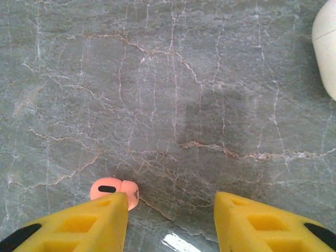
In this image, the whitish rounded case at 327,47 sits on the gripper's right.
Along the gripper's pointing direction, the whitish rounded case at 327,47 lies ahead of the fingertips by 8 mm.
